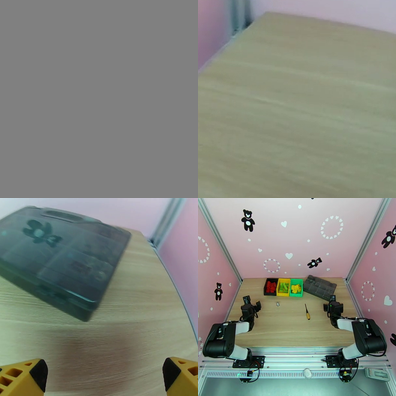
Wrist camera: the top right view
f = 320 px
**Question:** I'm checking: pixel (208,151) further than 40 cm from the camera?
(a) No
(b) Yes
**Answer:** a

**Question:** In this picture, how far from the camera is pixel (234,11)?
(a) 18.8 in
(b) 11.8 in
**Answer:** a

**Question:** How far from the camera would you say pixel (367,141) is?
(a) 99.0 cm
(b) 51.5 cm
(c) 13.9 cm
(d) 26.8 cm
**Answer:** d

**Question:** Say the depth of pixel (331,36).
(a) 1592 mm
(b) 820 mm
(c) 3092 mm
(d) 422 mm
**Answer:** d

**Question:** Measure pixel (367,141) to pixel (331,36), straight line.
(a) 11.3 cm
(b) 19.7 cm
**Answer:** b

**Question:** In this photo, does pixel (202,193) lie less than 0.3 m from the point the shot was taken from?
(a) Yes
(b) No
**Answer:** a

